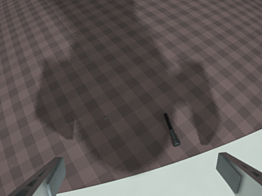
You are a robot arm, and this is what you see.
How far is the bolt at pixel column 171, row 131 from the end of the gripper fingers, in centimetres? 4.0 centimetres in a straight line.
